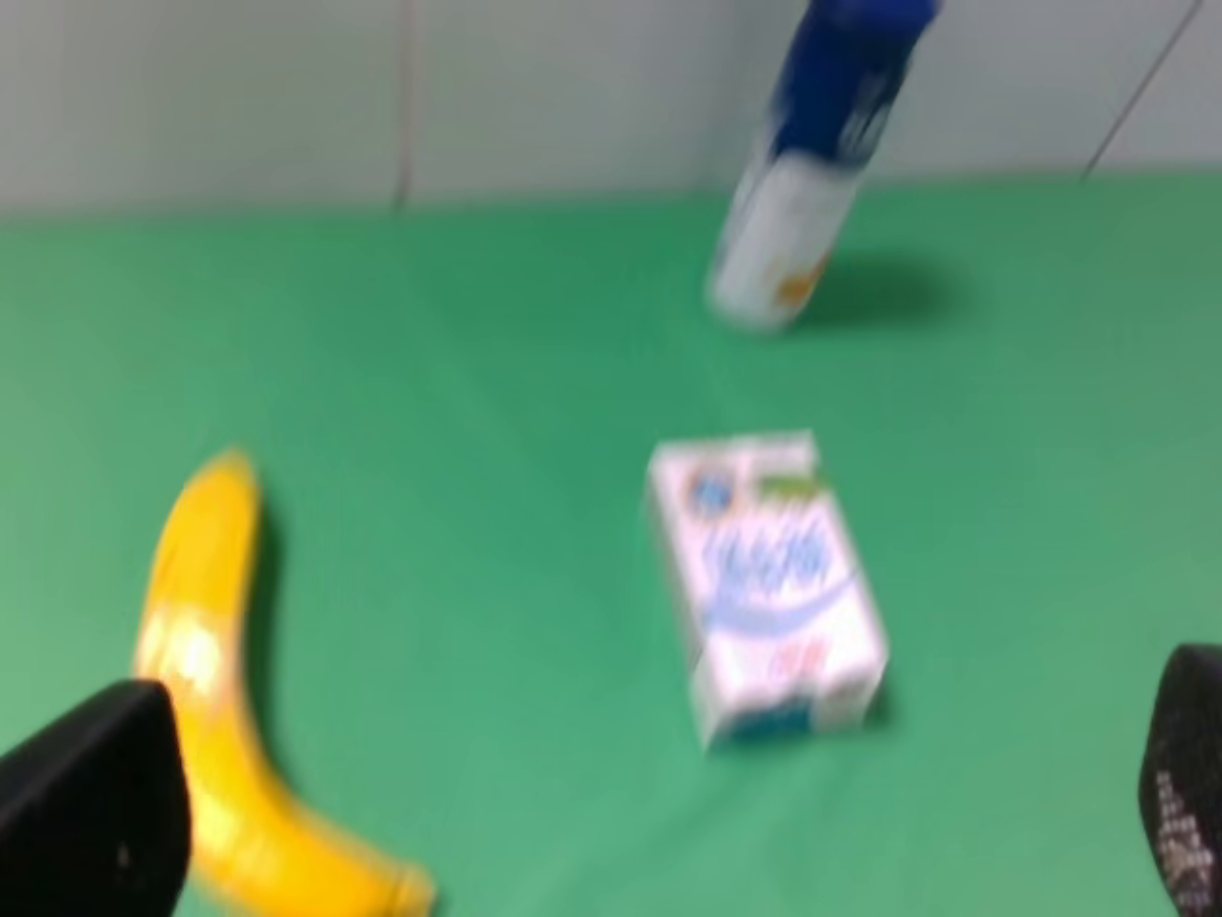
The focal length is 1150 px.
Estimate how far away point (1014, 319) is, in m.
0.560
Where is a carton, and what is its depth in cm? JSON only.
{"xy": [768, 589], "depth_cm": 39.4}
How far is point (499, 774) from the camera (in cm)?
38.3
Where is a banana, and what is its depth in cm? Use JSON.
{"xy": [226, 717], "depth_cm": 35.0}
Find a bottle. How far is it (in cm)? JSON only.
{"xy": [810, 165], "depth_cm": 44.6}
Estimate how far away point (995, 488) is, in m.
0.497
